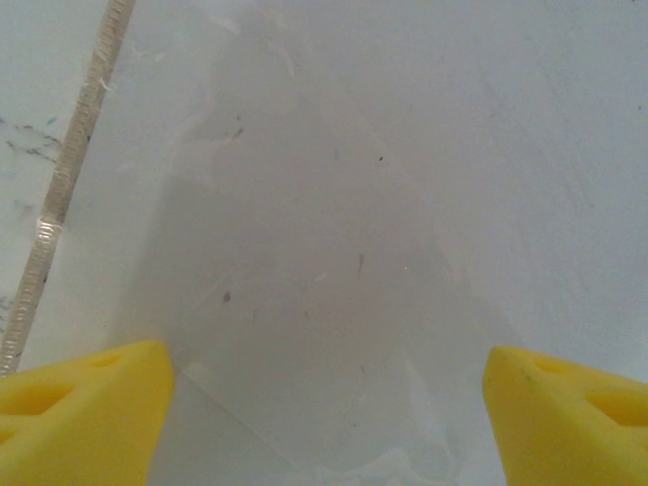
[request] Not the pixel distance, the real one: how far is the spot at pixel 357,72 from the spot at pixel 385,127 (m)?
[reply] 0.018 m
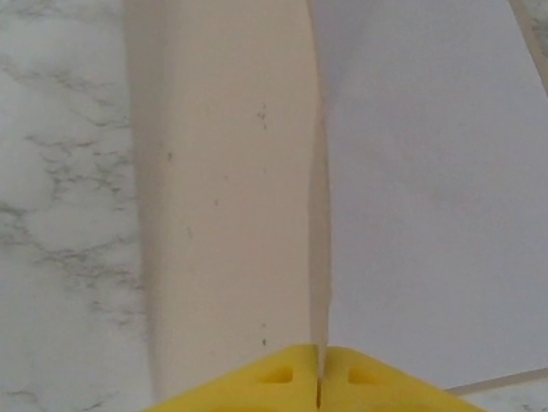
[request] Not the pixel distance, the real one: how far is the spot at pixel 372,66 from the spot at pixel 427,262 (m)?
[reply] 0.129 m
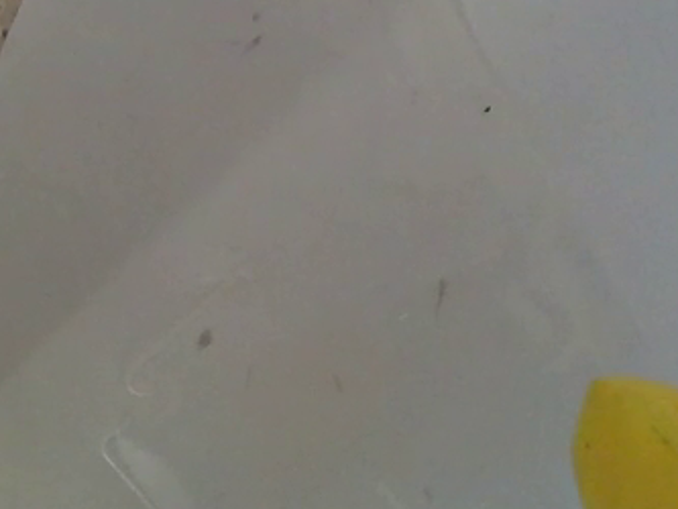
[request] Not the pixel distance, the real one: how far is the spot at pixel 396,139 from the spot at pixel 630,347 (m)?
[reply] 0.060 m
